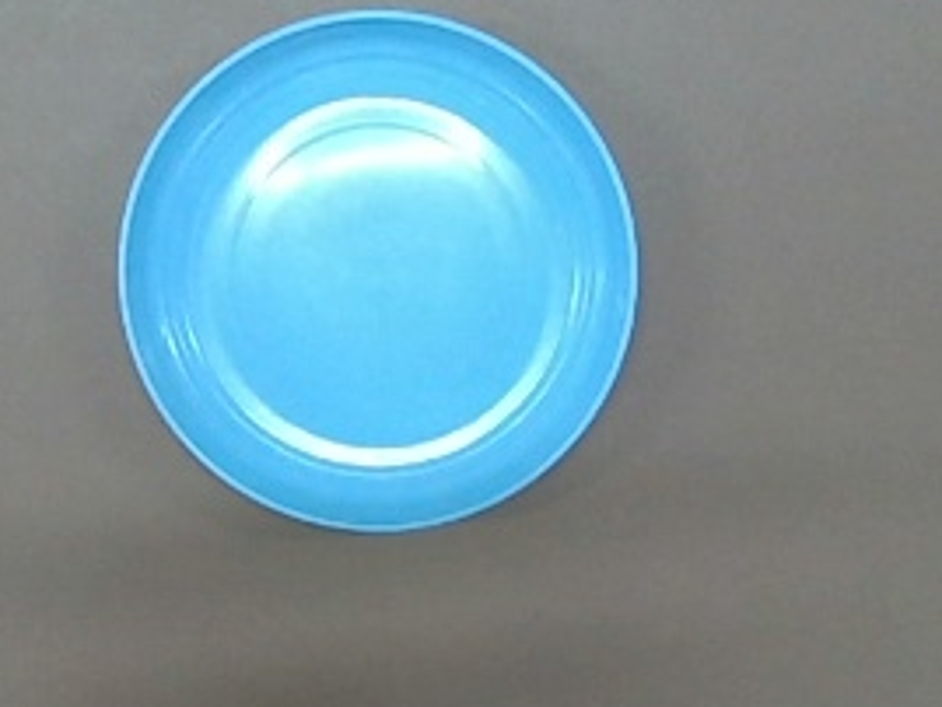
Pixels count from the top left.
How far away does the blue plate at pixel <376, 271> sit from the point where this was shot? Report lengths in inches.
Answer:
Approximately 21.0 inches.
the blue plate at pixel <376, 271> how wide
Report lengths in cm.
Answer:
About 19.9 centimeters.
